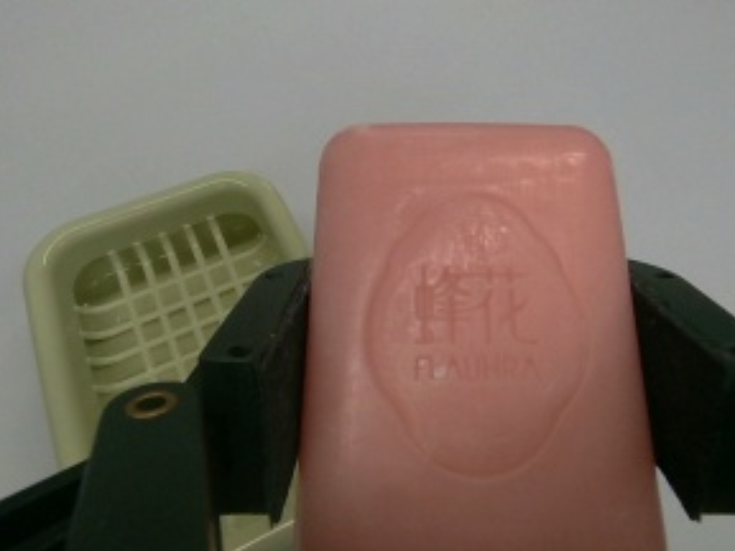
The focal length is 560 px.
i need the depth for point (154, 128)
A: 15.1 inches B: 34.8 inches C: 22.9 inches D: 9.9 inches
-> D
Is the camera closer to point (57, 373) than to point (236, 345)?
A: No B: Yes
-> A
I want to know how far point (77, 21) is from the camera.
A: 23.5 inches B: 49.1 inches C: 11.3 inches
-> C
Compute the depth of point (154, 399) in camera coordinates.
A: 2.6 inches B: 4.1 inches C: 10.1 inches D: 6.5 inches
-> A
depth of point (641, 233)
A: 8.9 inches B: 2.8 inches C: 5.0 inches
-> A
